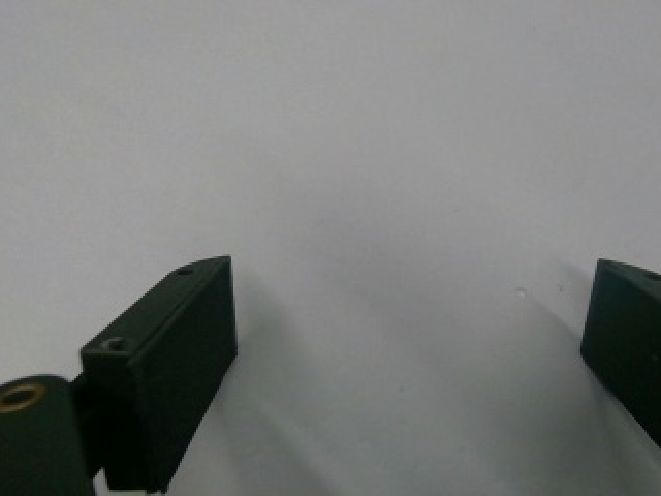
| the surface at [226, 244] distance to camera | 14.7 centimetres. |
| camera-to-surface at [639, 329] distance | 8.2 centimetres. |
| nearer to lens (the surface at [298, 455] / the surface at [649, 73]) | The surface at [298, 455]. |
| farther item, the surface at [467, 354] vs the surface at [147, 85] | The surface at [147, 85]. |
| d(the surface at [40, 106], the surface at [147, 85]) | 3.8 centimetres. |
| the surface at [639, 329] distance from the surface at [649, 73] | 11.4 centimetres. |
